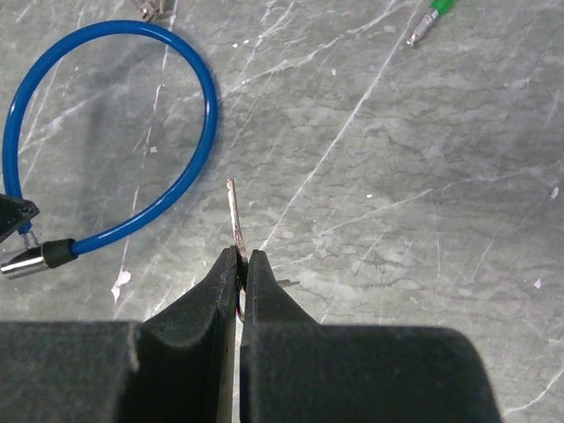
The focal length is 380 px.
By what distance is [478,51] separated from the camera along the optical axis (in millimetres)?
299

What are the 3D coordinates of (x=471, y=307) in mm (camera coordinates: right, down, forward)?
(142, 72, 295)

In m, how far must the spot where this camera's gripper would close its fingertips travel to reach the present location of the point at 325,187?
0.18

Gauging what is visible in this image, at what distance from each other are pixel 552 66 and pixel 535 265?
146 mm

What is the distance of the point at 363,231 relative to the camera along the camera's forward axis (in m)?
0.31

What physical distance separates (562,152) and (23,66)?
0.51 meters

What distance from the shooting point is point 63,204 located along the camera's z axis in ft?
1.24

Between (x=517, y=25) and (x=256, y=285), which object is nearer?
(x=256, y=285)

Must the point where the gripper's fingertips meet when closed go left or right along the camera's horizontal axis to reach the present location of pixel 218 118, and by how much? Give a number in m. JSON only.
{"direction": "left", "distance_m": 0.043}

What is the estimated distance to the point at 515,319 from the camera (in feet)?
0.95

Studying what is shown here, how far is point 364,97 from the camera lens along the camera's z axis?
12.44 inches

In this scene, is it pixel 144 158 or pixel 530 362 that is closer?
pixel 530 362

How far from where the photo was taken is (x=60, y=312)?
0.38m

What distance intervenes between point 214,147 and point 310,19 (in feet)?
0.45

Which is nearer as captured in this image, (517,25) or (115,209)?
(517,25)

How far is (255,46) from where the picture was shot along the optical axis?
33.8 centimetres

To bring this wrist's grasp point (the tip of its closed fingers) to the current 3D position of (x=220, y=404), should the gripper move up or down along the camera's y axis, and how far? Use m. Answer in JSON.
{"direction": "down", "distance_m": 0.016}

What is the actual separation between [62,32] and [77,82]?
60 millimetres

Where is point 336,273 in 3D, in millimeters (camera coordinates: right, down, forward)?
(44, 51, 317)

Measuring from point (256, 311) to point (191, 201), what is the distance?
276 millimetres

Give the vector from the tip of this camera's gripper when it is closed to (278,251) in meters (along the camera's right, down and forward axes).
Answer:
(0.011, 0.016, 0.179)

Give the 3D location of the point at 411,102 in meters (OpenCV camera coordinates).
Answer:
(0.102, -0.086, 0.308)

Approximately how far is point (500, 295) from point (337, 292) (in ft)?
0.39

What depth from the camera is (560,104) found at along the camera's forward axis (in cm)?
28.6

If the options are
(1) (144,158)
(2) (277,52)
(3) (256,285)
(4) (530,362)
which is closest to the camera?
(3) (256,285)

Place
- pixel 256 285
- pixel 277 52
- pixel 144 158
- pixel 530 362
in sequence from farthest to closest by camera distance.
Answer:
1. pixel 144 158
2. pixel 277 52
3. pixel 530 362
4. pixel 256 285

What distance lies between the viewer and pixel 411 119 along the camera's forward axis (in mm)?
308
